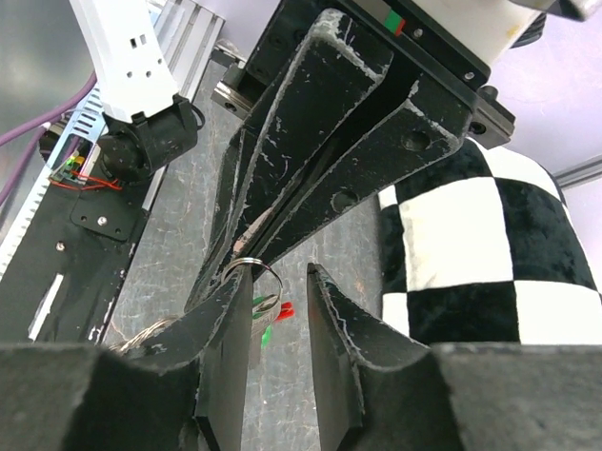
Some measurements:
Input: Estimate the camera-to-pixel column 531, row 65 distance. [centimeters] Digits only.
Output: 65
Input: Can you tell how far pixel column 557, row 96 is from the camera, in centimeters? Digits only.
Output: 69
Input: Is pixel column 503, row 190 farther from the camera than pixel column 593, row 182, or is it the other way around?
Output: pixel column 593, row 182
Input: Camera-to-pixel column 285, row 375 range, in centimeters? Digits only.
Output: 55
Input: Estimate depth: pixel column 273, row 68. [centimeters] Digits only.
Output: 13
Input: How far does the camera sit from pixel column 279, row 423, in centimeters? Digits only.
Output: 52
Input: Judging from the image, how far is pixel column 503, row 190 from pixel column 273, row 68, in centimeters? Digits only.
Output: 55
